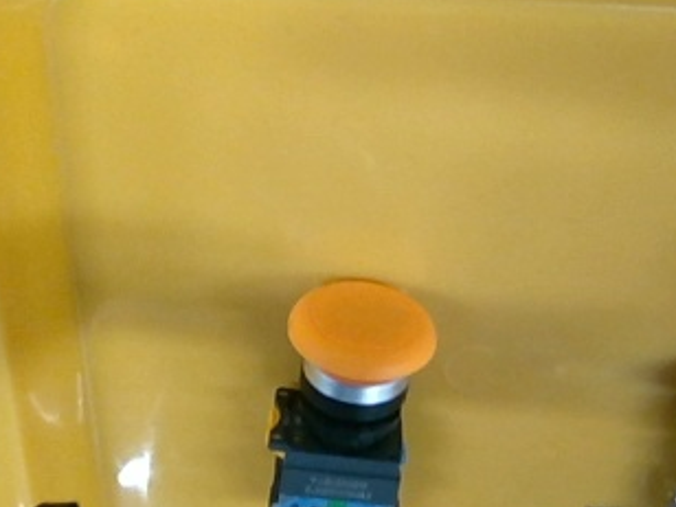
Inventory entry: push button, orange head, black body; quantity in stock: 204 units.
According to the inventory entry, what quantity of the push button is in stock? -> 204 units.
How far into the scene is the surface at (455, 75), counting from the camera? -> Approx. 8.4 inches.
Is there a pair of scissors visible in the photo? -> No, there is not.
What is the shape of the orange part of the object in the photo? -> It is rounded and broad, similar to the cap of a mushroom.
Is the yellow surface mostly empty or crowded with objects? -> Mostly empty.
